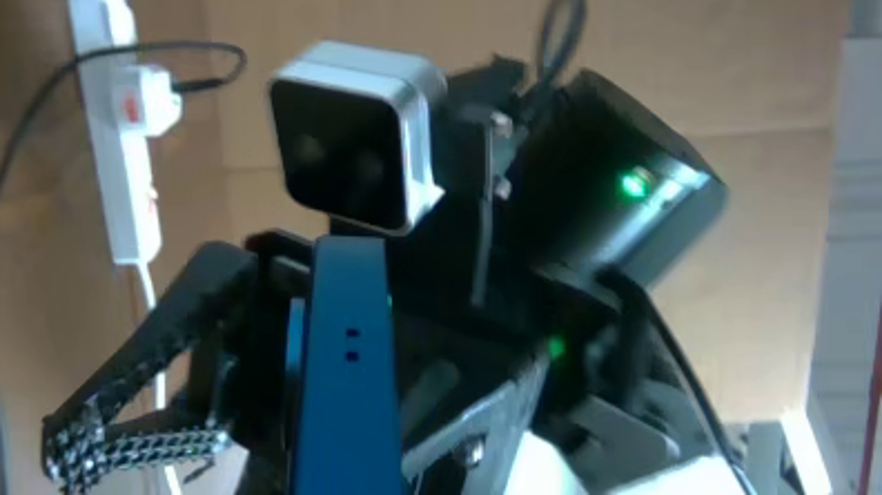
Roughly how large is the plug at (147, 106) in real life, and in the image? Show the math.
Actual size ≈ 4.8 cm
Edge pixels: (147, 65), (147, 134)
Size in pixels = 134 − 65 = 69 px
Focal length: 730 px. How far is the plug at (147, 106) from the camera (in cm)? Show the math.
Depth = focal length × actual size ÷ size in pixels = 730 × 4.8 ÷ 69 = 50.8 cm
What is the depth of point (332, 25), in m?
0.906
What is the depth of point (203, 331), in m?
0.197
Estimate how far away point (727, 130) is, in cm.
89.1
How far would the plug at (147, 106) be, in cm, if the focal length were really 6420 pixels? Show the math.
Depth = focal length × actual size ÷ size in pixels = 6420 × 4.8 ÷ 69 = 446.6 cm
